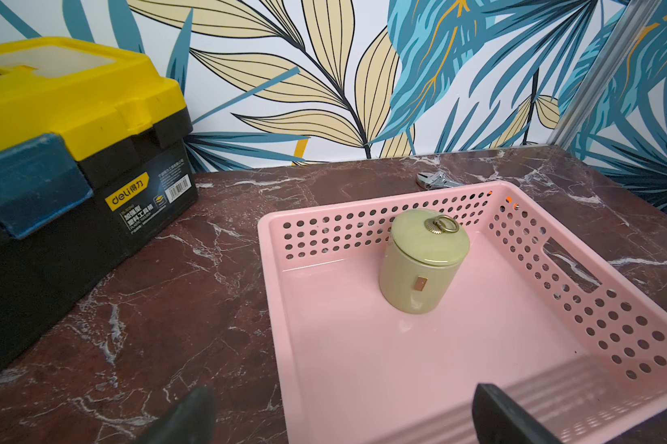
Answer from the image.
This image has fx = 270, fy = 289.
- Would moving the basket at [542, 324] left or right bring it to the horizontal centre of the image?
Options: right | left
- left
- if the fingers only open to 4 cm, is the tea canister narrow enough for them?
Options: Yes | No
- No
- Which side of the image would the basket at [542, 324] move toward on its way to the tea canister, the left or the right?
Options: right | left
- left
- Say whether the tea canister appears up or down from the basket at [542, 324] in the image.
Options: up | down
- up
